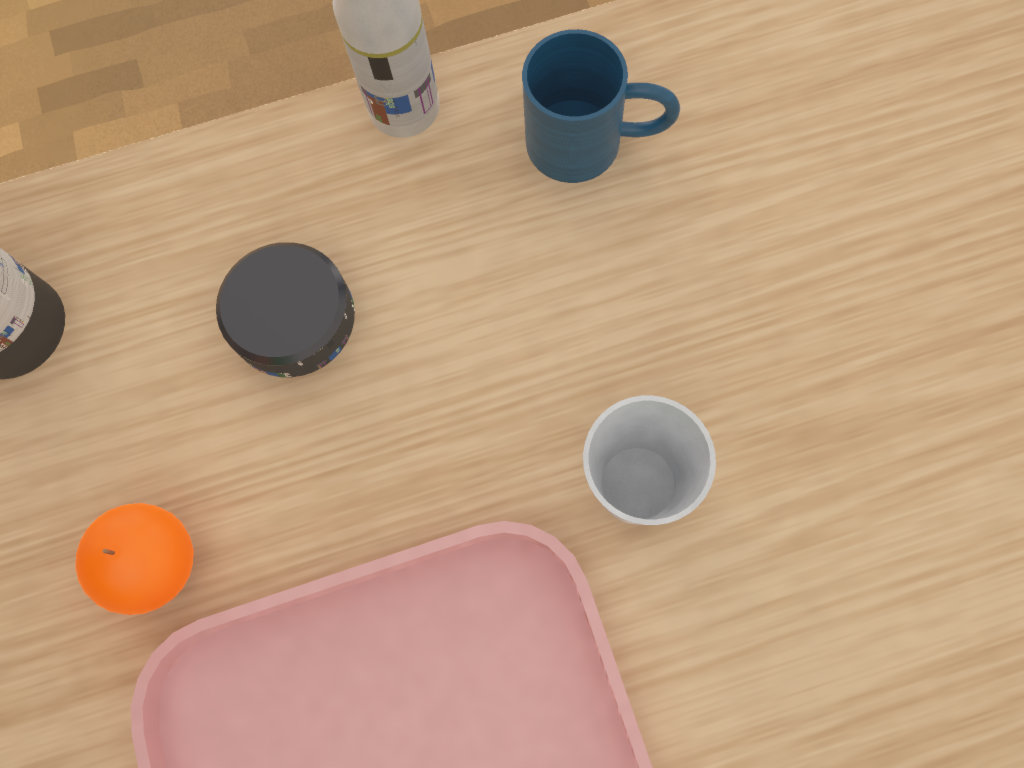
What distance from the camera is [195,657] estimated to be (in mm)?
574

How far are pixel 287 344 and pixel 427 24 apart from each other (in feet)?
3.604

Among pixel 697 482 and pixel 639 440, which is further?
pixel 639 440

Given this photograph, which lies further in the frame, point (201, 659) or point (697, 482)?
point (201, 659)

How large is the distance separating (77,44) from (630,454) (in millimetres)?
1386

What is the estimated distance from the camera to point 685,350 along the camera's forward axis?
0.619 meters

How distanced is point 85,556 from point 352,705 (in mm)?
177

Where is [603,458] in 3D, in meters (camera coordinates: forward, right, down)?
(0.578, 0.056, 0.046)

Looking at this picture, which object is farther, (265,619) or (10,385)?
(10,385)

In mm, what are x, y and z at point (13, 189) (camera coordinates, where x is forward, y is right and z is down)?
(675, -357, -139)

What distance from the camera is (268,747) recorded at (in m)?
0.558

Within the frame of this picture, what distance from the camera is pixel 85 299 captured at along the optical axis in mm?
648

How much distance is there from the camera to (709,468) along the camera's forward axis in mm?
518

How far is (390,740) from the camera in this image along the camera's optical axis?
55.6 cm

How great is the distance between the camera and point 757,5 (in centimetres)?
69.1

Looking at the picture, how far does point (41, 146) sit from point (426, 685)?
1.301 meters

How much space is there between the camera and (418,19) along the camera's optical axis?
0.579 m
